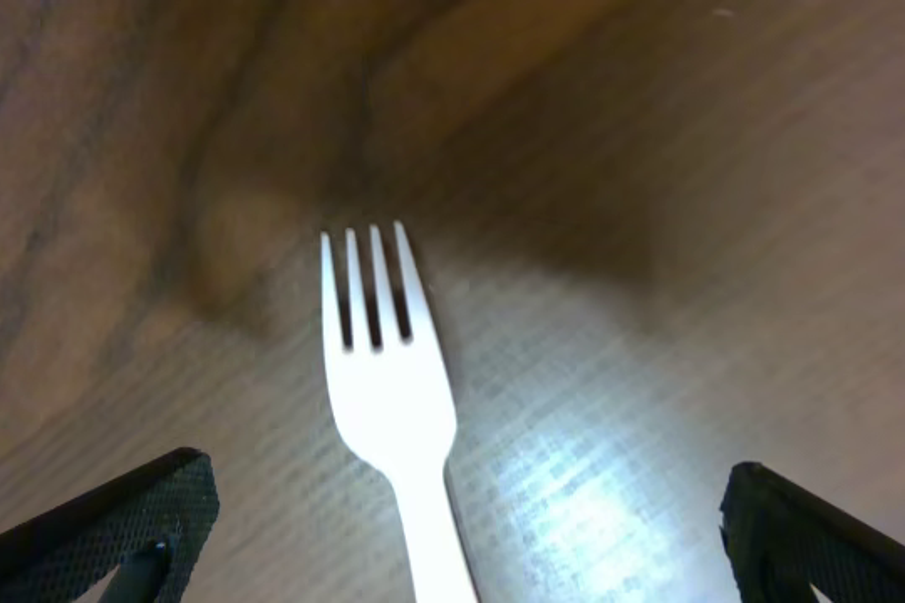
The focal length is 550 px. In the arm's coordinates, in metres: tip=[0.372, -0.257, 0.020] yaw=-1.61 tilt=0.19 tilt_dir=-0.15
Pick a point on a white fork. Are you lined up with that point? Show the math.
White fork: pixel (389, 387)
Going straight down, the gripper lands at: (461, 426)
Gap right in the picture ≈ -0.015 m
Gap up in the picture ≈ 0.009 m
Picture right, in the arm's axes = (cos(yaw), sin(yaw)) = (cos(-1.61), sin(-1.61)) = (-0.039, -0.999)
Picture up, in the arm's axes = (-sin(yaw), cos(yaw)) = (0.999, -0.039)
Move = gap right × picture right + gap up × picture up = -0.015 × (-0.039, -0.999) + 0.009 × (0.999, -0.039) = (0.010, 0.015) m
Goal = tip + move = (0.372, -0.257) + (0.010, 0.015) = (0.382, -0.242) m
Length of the move = √(0.010² + 0.015²) = 0.018 m
Lined up (within 0.02 m)? 0.018 < 0.02, so yes
